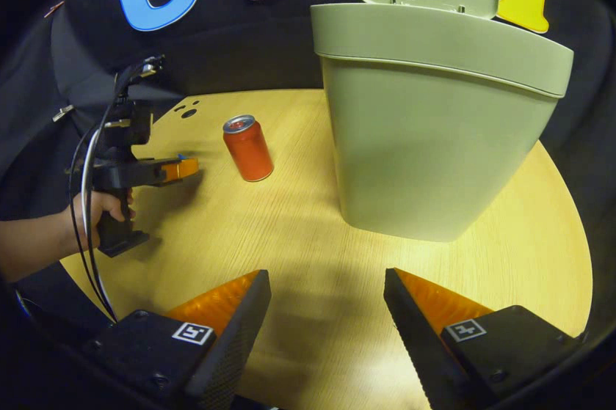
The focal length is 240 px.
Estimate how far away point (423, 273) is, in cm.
23.6
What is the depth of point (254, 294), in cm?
11.0
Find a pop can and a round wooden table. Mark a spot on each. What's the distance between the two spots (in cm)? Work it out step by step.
Pop can: pixel (248, 147), depth: about 34.5 cm
Round wooden table: pixel (309, 250), depth: about 28.7 cm
Offset in the image plane: about 18.4 cm
Depth offset = 34.5 - 28.7 = 5.8 cm
Distance = sqrt(offset in the image plane^2 + depth offset^2) = sqrt(18.4^2 + 5.8^2) = 19.3 cm
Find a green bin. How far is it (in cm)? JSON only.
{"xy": [434, 125], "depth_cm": 14.7}
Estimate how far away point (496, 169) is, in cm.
15.1
